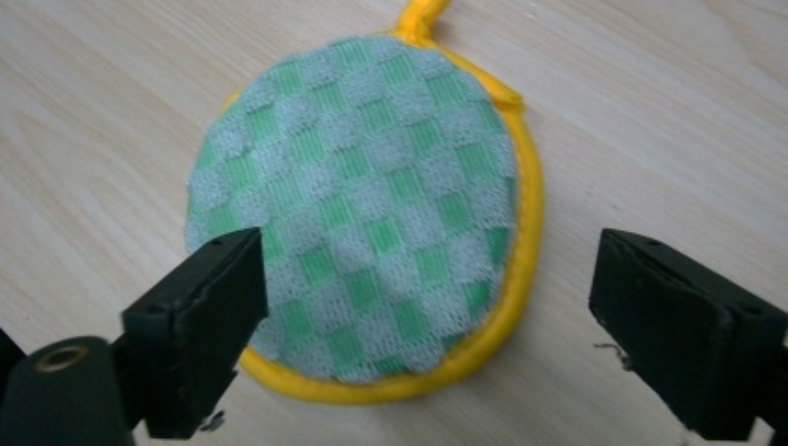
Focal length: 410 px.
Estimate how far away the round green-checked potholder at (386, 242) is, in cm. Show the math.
Actual size: about 11.2 cm
Edge pixels: (295, 57), (454, 380)
Apparent size = sqrt((454 - 295)^2 + (380 - 57)^2) = 360 px
Depth = focal length * actual size / apparent size = 410 * 11.2 / 360 = 12.8 cm
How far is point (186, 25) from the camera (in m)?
0.175
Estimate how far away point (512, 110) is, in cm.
13.7
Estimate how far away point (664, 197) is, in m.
0.136
